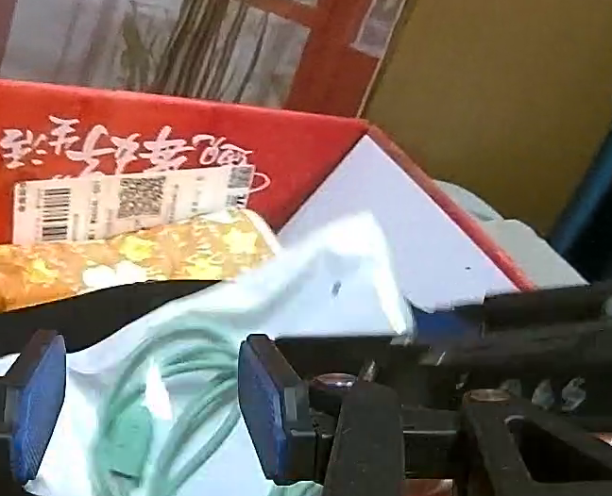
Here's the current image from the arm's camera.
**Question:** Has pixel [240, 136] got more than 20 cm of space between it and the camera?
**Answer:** yes

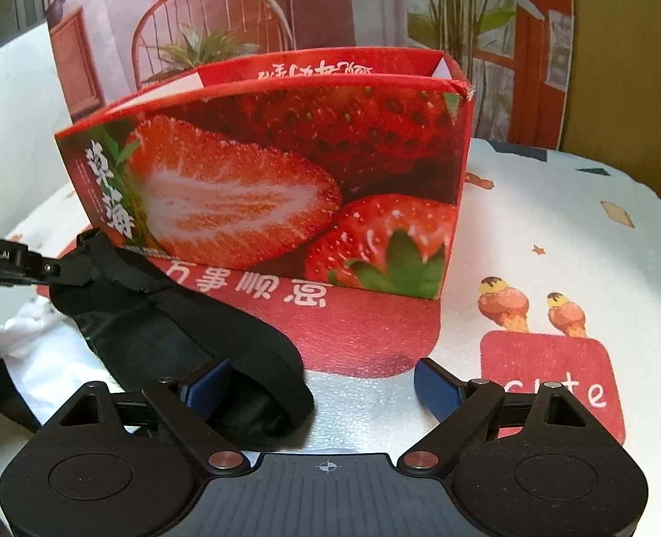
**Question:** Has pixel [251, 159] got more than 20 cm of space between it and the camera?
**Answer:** no

